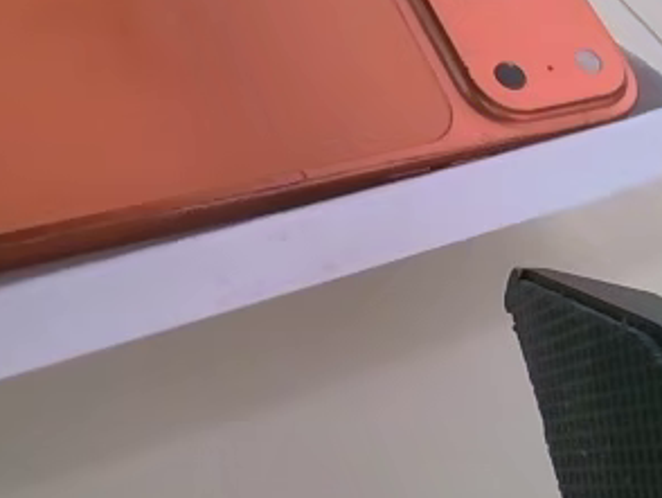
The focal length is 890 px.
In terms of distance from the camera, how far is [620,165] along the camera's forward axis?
19.2 centimetres

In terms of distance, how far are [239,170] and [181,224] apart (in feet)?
0.045

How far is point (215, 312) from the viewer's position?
0.155 meters

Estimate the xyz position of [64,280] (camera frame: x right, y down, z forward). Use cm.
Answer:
(-4.1, 0.5, 13.2)

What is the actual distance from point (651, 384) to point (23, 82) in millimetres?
104

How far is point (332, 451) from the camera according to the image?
17.4cm

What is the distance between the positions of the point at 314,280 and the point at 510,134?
0.045 m

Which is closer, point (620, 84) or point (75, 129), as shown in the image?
point (75, 129)

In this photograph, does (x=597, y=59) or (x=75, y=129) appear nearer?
(x=75, y=129)

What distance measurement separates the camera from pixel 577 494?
93mm

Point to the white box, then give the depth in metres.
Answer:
(201,276), 0.147 metres

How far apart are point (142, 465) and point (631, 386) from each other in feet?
0.336

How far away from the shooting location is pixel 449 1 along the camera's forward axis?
0.179 meters

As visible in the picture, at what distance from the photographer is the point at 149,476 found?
160 millimetres

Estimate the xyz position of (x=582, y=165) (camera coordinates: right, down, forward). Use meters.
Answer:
(0.048, -0.016, 0.185)

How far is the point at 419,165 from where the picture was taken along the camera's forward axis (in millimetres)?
160

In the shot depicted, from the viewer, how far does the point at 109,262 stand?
0.135m

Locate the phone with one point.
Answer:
(136, 48)
